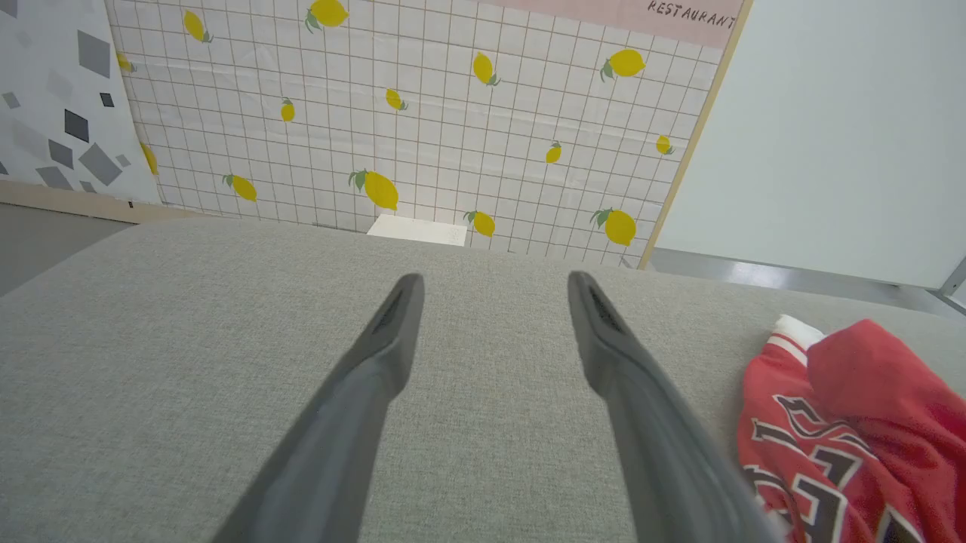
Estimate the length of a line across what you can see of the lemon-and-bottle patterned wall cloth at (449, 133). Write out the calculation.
Physical size ≈ 125.3 cm
Opposite edges: (138, 133), (691, 133)
Apparent size = 691 - 138 = 553 px
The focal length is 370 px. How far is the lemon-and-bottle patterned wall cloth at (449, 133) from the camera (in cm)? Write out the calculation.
Distance = focal length * physical size / apparent size = 370 * 125.3 / 553 = 83.8 cm
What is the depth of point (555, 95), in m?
0.759
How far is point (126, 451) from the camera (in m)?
0.172
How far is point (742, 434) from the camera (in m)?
0.210
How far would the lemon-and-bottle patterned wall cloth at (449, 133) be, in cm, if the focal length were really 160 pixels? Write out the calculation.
Distance = focal length * physical size / apparent size = 160 * 125.3 / 553 = 36.3 cm
